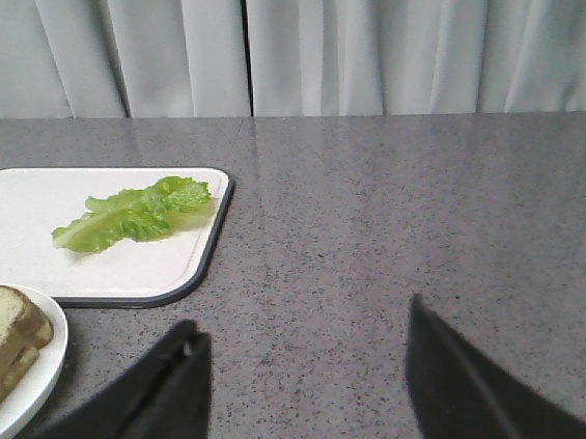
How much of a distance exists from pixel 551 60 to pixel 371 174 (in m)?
0.338

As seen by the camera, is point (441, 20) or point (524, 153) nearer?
point (524, 153)

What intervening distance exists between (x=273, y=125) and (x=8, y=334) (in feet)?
1.605

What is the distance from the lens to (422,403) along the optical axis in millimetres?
104

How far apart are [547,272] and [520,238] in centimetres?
5.4

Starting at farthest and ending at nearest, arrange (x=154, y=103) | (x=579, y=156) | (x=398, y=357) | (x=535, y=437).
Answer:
(x=154, y=103) → (x=579, y=156) → (x=398, y=357) → (x=535, y=437)

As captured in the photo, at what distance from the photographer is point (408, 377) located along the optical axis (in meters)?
0.115

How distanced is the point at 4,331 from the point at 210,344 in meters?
0.303

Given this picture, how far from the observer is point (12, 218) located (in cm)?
54.8

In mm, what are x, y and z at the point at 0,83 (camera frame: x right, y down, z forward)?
(-445, -207, 784)

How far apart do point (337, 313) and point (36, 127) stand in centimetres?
60.0

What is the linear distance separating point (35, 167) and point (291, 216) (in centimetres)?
35.7

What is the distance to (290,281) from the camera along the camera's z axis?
0.452 m

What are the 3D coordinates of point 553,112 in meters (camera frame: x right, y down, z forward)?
(0.387, -0.159, 0.761)

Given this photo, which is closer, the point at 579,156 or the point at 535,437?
the point at 535,437

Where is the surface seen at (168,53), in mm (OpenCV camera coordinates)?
(-185, -246, 760)

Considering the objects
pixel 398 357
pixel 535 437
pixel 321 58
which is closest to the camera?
pixel 535 437

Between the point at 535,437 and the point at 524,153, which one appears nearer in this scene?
the point at 535,437

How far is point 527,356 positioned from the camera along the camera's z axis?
372 millimetres

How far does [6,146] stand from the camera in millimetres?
720

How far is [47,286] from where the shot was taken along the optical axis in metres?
0.449

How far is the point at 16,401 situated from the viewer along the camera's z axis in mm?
342

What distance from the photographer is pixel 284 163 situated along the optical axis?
25.65 inches
